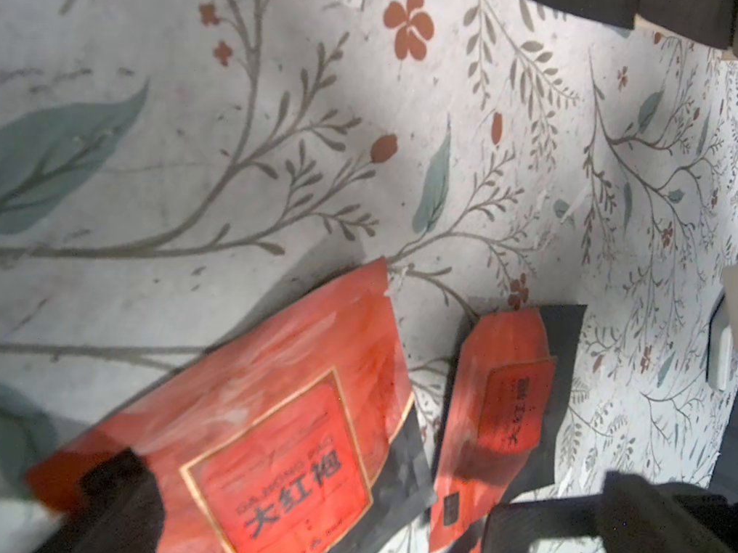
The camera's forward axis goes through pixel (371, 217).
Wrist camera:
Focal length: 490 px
Could you work out the 3D offset from the gripper's fingertips to the orange-red packet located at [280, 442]? Three numbers please, in meters, along the camera axes: x right, y down, z forward. (-0.022, -0.002, 0.020)
